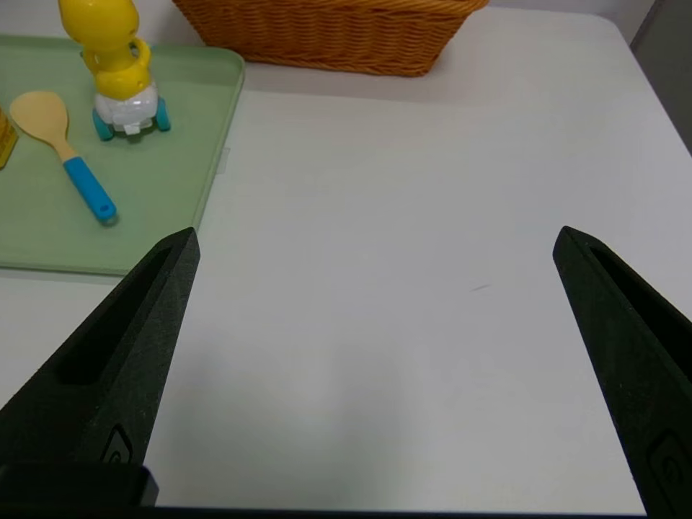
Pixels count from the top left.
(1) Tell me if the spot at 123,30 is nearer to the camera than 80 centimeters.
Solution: Yes.
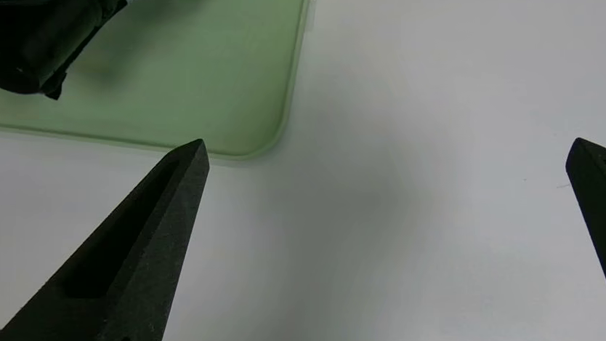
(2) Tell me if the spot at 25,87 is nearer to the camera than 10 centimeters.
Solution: No.
